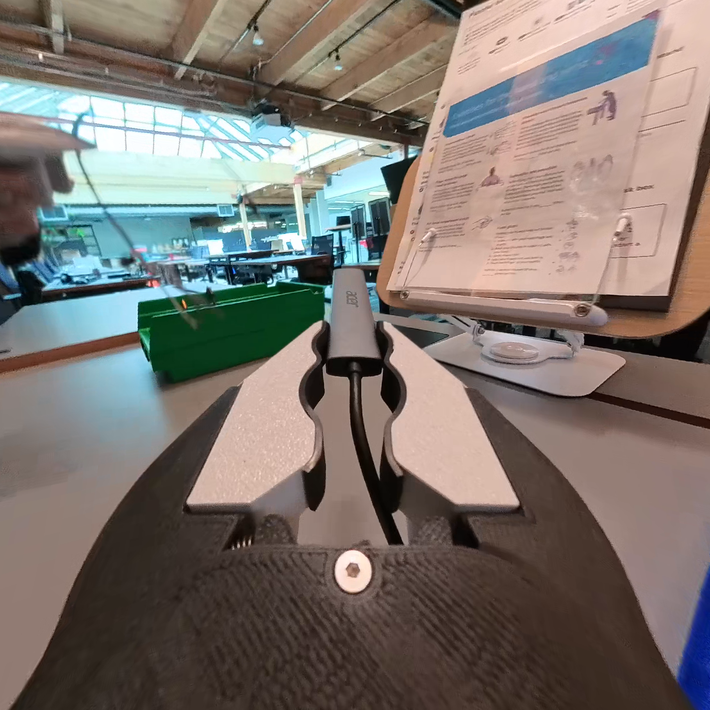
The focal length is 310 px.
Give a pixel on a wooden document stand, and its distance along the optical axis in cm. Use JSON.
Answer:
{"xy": [546, 318], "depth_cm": 29.6}

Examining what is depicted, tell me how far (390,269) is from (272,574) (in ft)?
1.429

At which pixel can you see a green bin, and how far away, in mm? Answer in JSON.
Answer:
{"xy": [229, 326], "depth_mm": 477}

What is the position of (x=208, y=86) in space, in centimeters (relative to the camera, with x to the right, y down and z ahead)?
(-216.6, -395.0, 459.7)

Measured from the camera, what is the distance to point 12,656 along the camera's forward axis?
15.3 cm

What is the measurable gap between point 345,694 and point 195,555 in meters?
0.032

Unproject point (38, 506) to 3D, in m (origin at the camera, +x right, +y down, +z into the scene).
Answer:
(-0.249, 0.120, 0.247)

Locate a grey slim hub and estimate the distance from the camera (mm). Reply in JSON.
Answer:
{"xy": [348, 306], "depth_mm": 153}

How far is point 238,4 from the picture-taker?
344.4 cm

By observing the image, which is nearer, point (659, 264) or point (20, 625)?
point (20, 625)

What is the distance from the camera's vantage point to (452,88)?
445 millimetres

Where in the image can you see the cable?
(97, 198)

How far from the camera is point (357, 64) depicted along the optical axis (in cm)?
487.4

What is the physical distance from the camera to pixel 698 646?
0.449ft

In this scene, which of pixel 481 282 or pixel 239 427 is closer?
pixel 239 427

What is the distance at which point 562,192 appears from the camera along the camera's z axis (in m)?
0.315

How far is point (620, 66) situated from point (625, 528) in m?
0.405

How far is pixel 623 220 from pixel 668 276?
60mm

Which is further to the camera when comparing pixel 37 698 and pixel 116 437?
pixel 116 437

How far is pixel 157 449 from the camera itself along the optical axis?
1.011 ft

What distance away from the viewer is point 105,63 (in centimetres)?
390.2
